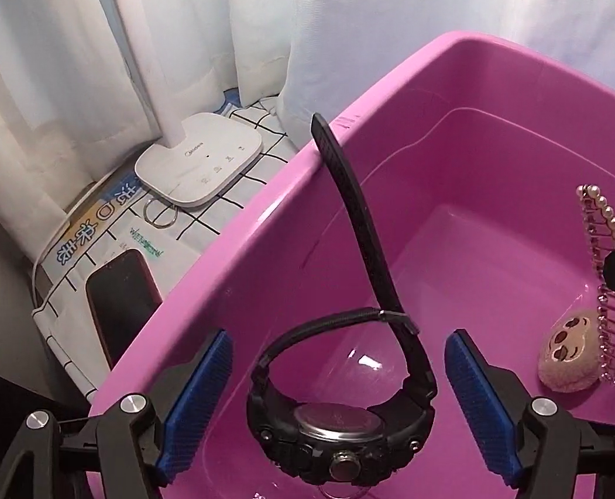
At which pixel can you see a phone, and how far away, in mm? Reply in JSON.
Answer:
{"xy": [123, 300], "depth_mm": 327}

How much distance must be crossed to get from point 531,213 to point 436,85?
16.7 cm

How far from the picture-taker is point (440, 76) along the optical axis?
0.21 meters

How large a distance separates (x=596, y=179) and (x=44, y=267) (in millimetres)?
597

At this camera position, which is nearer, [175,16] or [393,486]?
[393,486]

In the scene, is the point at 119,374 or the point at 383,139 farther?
the point at 383,139

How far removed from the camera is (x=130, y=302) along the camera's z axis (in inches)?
12.81

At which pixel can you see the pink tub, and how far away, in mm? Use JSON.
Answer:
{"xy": [234, 270], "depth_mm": 126}

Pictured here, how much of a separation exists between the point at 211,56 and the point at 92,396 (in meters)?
0.45

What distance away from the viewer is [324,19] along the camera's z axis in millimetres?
242

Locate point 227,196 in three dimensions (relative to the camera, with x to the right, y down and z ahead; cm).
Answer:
(-8.9, -5.8, 38.8)

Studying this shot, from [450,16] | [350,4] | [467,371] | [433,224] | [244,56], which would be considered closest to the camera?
[467,371]

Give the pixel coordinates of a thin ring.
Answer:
[346, 492]

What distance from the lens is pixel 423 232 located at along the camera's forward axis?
0.34 metres

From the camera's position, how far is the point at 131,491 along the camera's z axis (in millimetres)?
50

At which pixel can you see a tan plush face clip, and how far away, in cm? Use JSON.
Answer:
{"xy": [571, 355], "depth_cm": 21.2}

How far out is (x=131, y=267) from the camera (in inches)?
13.70

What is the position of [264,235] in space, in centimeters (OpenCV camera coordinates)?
(-1.6, -0.5, 13.3)

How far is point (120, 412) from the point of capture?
7.0 cm

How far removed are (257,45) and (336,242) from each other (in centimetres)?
34.0

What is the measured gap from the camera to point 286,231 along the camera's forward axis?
0.477 feet
